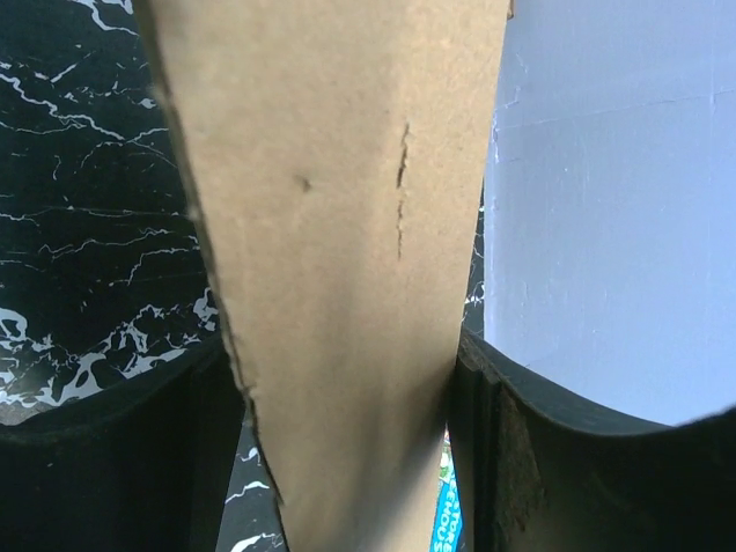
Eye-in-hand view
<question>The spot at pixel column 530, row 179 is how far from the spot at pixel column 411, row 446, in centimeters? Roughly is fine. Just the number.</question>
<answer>52</answer>
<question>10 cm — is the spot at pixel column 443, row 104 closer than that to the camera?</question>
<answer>yes</answer>
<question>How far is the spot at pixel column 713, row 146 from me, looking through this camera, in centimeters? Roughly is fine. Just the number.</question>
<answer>45</answer>
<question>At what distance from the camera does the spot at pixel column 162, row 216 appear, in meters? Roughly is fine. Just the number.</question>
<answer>0.29</answer>
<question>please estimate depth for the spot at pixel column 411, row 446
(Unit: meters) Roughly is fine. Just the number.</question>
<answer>0.12</answer>
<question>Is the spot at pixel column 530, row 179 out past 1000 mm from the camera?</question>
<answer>no</answer>
